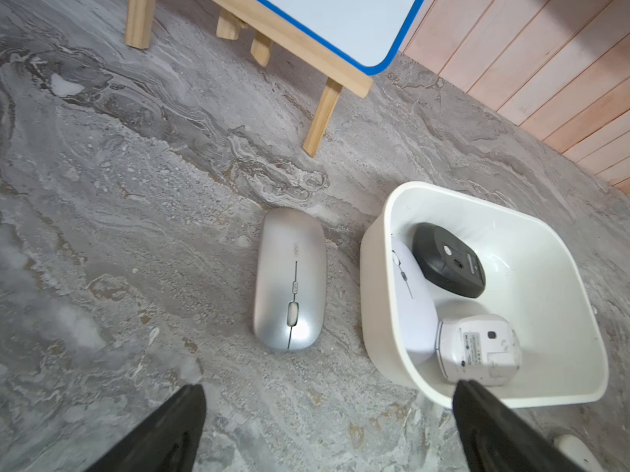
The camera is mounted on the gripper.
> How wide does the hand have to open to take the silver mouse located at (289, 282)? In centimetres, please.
Around 5.4 cm.
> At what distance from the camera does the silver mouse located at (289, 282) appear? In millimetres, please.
Around 198 mm.
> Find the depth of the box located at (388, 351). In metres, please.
Around 0.182 m.
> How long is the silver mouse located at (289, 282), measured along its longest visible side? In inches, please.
Around 4.2 in.
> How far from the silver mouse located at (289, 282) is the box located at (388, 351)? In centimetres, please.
Around 8.3 cm.
